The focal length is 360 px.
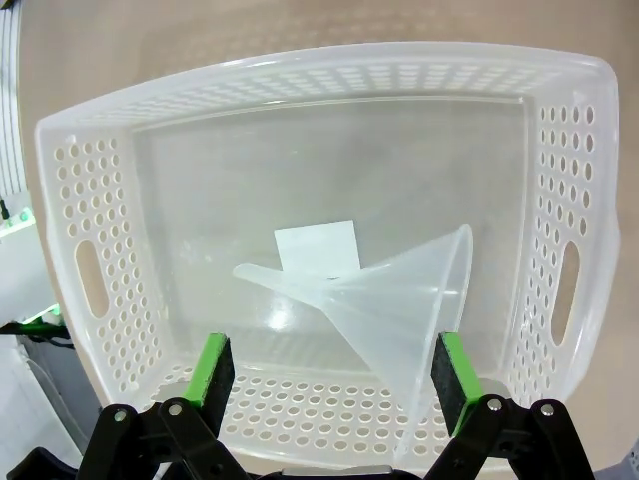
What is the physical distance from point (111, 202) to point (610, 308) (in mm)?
360

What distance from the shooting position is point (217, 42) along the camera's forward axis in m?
0.195

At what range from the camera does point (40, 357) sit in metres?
1.823

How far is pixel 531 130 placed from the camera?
176 mm

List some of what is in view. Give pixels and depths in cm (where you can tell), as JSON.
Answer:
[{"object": "clear funnel", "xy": [399, 301]}, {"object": "white paper slip", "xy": [318, 249], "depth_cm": 22.7}]

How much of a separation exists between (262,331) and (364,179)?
5.18 inches

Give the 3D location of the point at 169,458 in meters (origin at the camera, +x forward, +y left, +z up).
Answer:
(0.087, 0.045, -0.062)

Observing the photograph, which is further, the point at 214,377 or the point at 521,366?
the point at 521,366

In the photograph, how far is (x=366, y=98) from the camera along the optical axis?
190 mm

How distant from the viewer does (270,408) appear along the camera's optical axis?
23.1 cm

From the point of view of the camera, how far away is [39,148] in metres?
0.158

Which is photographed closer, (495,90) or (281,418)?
(495,90)

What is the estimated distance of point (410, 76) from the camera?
0.143 metres

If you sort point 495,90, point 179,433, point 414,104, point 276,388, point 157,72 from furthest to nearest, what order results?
point 276,388
point 157,72
point 414,104
point 495,90
point 179,433

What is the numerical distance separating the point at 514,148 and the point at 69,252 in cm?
27.3

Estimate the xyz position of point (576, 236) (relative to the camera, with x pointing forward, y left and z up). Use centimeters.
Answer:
(14.0, -11.8, 0.5)

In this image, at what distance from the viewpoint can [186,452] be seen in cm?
7.4

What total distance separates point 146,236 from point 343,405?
189 mm
